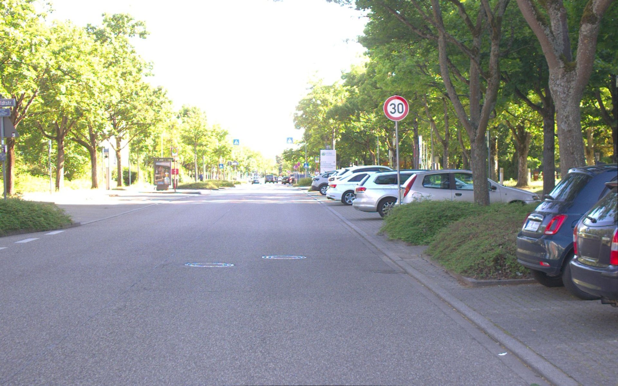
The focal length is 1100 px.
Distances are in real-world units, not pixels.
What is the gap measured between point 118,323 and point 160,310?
1.15m

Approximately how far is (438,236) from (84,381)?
14.4 meters

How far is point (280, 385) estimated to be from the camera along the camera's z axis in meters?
7.86

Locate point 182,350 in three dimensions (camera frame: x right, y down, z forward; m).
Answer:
(-1.06, 1.35, 9.34)

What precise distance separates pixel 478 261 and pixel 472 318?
3475 millimetres

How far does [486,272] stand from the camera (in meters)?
14.6

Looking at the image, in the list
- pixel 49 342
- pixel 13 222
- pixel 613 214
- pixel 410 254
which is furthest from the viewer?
pixel 13 222

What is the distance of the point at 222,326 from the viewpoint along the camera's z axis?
10.9m

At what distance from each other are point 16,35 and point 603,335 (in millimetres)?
23479

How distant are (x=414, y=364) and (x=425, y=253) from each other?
35.8 ft

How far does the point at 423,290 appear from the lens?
14416mm

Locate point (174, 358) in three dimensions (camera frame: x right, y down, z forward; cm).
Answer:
(-107, 136, 893)

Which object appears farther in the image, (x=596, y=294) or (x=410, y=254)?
(x=410, y=254)

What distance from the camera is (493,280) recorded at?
14458 mm

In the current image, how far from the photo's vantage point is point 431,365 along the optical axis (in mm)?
8837

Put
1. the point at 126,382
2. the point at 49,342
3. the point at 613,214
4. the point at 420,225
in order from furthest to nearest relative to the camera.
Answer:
the point at 420,225
the point at 613,214
the point at 49,342
the point at 126,382

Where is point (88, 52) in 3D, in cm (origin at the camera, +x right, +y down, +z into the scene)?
(-967, -602, 4879)

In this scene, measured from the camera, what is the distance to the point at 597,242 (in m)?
9.91

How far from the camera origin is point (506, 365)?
8.79 meters

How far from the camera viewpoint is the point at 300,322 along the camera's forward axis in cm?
1121

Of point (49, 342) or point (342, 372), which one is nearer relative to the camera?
point (342, 372)

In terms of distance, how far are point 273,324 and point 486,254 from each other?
15.6ft

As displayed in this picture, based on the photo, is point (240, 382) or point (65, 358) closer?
point (240, 382)
